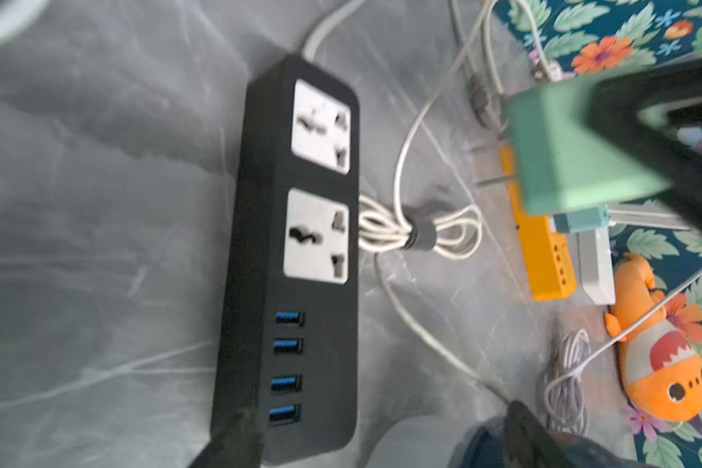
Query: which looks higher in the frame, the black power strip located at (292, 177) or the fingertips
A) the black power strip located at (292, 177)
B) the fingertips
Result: A)
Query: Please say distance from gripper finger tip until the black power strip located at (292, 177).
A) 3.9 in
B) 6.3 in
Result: A)
